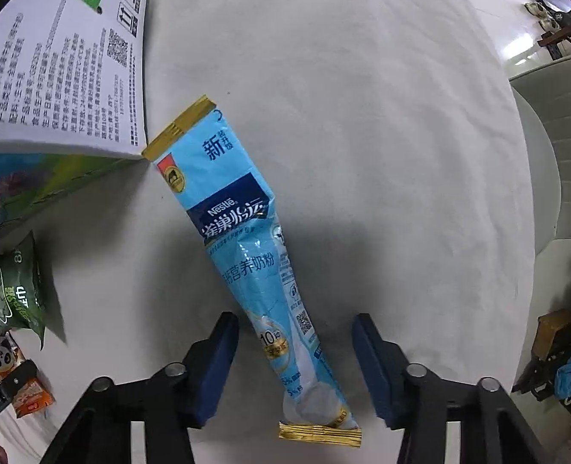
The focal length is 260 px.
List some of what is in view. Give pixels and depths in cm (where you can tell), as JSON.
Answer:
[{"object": "long light-blue Nestle milk-powder sachet", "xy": [253, 252], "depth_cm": 7.9}, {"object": "green packet", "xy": [15, 298]}]

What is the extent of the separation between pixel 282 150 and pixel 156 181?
0.060 meters

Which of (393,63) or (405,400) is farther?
(393,63)

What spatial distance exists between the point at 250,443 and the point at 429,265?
0.493ft

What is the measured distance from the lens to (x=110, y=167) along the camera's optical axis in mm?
107

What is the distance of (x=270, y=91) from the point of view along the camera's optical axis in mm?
106

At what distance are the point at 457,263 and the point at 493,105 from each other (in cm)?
9.3

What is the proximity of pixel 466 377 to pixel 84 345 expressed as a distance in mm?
245

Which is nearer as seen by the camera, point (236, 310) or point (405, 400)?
point (405, 400)

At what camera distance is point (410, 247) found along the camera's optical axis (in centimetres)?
10.7

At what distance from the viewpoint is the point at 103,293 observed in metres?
0.116

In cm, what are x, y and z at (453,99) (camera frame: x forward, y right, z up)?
(10.0, 8.3, 6.9)

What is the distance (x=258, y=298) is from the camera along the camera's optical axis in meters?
0.081

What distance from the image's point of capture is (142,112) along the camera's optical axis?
4.32 inches

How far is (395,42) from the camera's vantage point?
3.91 inches

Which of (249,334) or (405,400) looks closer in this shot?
(405,400)

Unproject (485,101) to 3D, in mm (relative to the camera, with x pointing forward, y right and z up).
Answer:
(98, 106, 74)

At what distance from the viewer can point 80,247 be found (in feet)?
0.380
